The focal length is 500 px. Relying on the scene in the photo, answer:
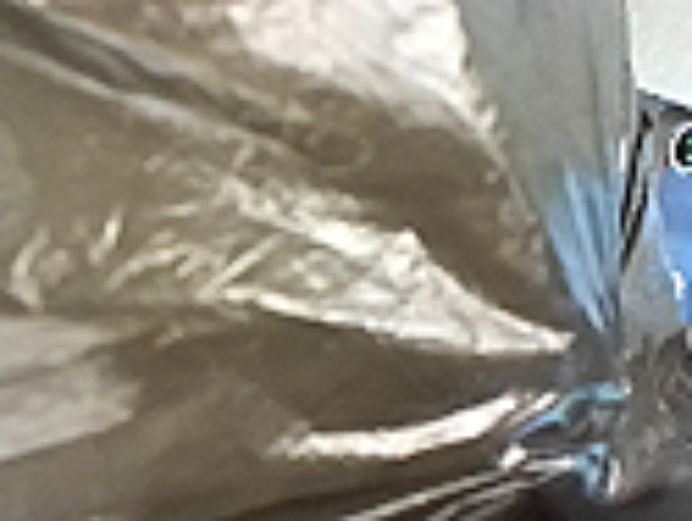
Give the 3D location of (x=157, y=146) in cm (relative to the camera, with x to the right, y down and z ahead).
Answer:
(-3.2, -2.0, 8.9)

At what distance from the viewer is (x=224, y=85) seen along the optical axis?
0.09m

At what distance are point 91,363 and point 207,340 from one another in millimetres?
19

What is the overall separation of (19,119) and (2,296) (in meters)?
0.03

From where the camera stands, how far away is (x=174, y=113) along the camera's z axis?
8.9 centimetres

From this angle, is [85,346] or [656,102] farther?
[656,102]

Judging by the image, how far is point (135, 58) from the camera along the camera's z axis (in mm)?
85

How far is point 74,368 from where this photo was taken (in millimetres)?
87

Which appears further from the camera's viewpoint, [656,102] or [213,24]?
[656,102]

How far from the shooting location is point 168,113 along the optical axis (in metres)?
0.09

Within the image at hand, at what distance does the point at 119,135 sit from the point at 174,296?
2.9 centimetres

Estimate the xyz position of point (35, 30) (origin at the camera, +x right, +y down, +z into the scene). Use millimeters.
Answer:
(-48, -36, 81)

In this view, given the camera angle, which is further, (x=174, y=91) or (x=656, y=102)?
(x=656, y=102)

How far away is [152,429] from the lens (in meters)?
0.09

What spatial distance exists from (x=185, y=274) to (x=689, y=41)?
115.0cm

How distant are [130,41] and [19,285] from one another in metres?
0.04

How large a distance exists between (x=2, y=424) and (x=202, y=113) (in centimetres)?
6.1

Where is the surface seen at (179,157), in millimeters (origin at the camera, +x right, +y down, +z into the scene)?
(-29, -18, 91)

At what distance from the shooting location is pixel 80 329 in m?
0.09

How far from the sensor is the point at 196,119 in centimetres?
9.1

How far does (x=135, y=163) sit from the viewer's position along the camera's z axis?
88 millimetres
